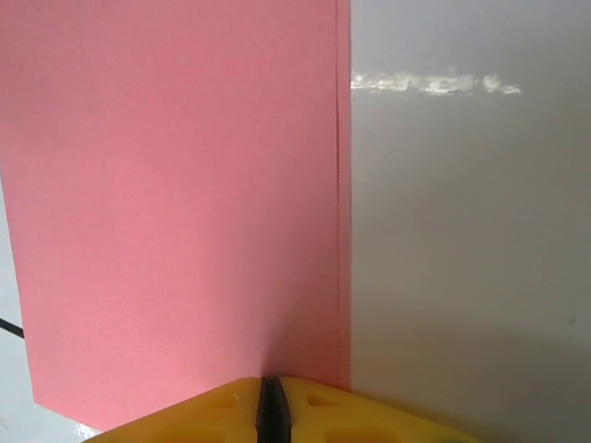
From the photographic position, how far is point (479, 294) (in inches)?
2.62

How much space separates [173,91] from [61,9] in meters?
0.034

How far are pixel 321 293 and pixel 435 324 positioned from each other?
0.062ft

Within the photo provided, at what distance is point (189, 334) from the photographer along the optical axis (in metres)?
0.099

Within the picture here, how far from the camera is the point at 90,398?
5.07 inches

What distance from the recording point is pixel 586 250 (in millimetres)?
59

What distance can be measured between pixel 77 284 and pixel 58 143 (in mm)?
37

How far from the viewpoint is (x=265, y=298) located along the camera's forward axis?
0.085m

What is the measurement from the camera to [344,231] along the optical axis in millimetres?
73

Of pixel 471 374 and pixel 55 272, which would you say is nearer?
pixel 471 374

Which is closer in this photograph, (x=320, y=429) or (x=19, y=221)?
(x=320, y=429)

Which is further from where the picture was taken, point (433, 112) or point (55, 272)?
point (55, 272)

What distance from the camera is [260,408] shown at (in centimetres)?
7.6

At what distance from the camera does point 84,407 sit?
0.132m

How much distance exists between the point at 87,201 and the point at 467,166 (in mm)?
81

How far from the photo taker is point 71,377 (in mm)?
131

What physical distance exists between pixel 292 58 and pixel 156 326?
0.221 ft

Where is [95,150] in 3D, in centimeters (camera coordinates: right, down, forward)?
(-4.3, -1.5, 9.6)

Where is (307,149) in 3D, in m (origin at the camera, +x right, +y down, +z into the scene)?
(0.002, -0.011, 0.072)

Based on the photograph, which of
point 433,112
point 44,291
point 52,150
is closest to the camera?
point 433,112

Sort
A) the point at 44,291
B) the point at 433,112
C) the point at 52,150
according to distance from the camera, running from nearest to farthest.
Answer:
the point at 433,112 → the point at 52,150 → the point at 44,291

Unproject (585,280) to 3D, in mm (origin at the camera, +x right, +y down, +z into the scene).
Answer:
(36, 7, 60)
